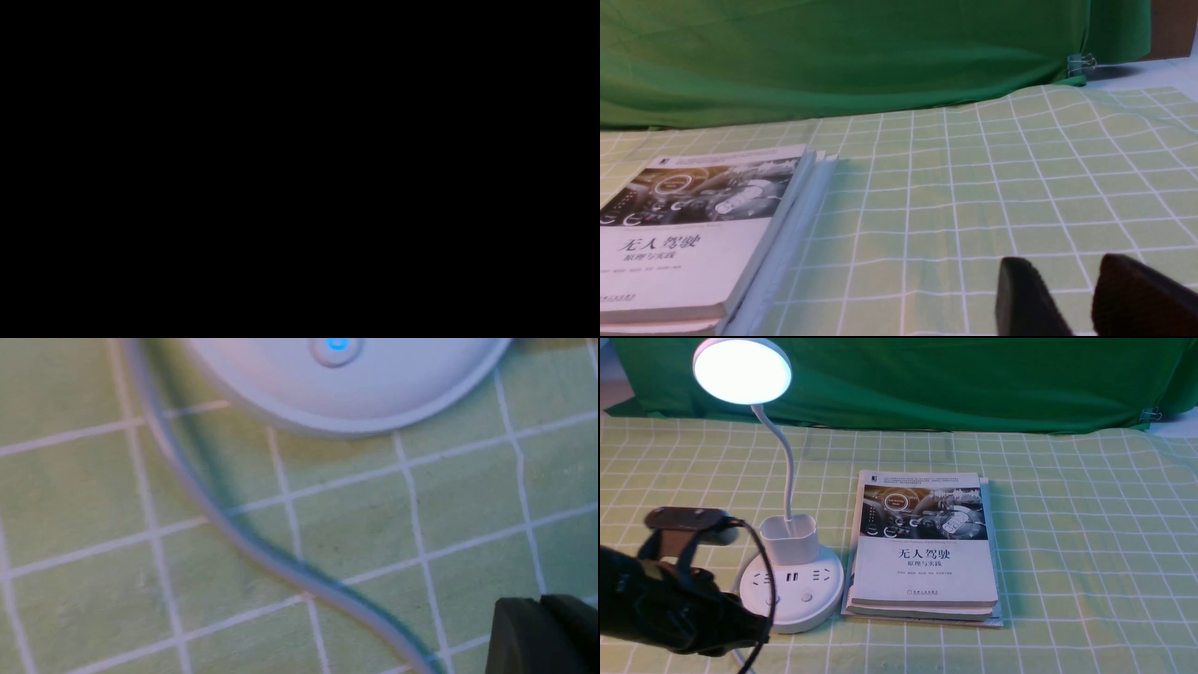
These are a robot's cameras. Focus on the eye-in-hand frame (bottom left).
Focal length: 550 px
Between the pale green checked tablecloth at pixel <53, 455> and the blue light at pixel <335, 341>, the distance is 10.5 cm.
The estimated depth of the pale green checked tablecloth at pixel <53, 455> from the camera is 19.8 cm.
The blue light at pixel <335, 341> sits 18.6 cm from the camera.
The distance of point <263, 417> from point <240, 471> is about 2.4 cm.
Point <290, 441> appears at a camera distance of 21.1 cm.
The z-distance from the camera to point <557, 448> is 23.4 cm.
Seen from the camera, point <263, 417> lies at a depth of 19.4 cm.
